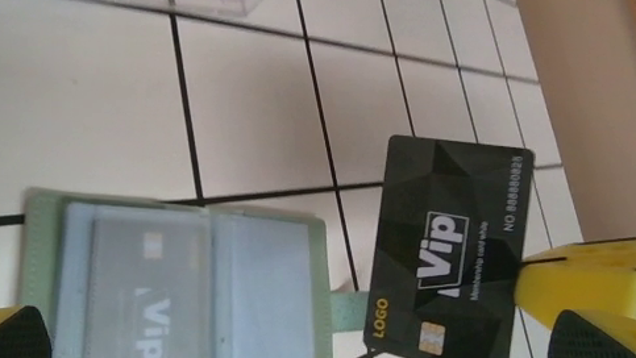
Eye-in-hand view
> To put the black card @ (452,273) at the image centre by sliding the object itself, should it move left or right?
Left
> If the image were flipped top to bottom before planning, on which side, right or left, would the open card holder @ (182,332) appear?
Left
> Which way must the camera pan, right or left, for the open card holder @ (182,332) to leave the frame without ever passing the middle?
Right
